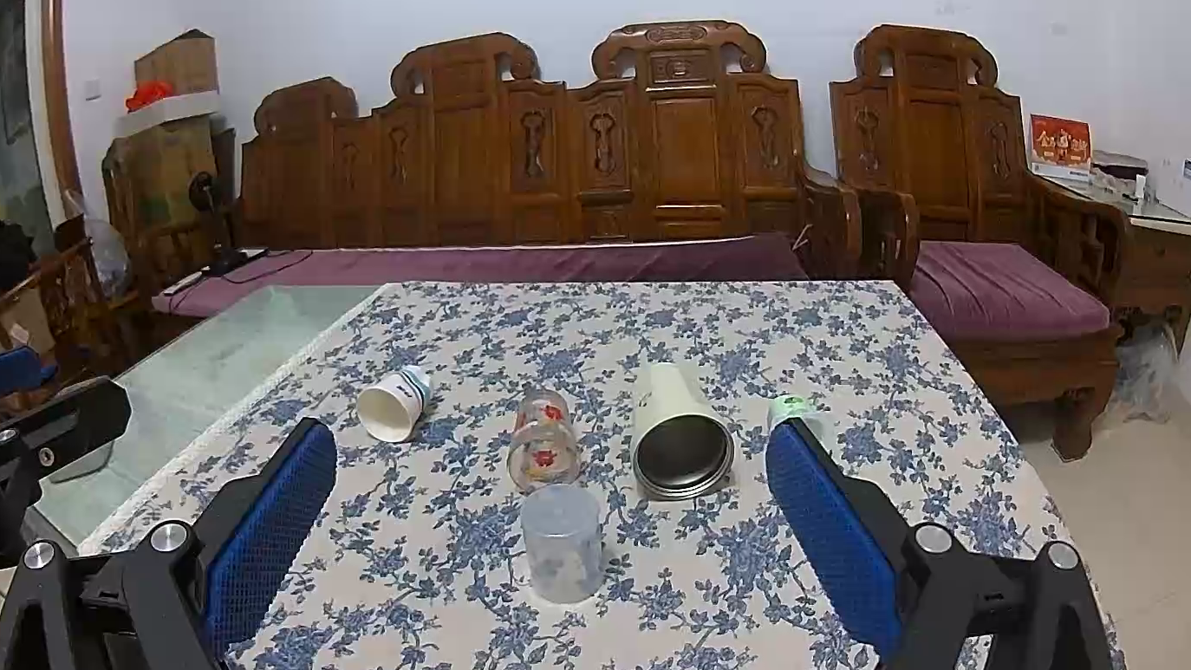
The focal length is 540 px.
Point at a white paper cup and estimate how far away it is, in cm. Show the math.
Position in the image: (387, 406)
Edges: (367, 387), (420, 415)
Apparent size = sqrt((420 - 367)^2 + (415 - 387)^2) = 60 px
Real size ≈ 6.6 cm
Depth = focal length * real size / apparent size = 540 * 6.6 / 60 = 59.4 cm
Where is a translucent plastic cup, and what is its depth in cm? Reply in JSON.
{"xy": [561, 519], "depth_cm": 34.2}
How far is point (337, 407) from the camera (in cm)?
64.1
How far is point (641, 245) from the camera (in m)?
1.50
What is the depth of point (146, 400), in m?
0.67
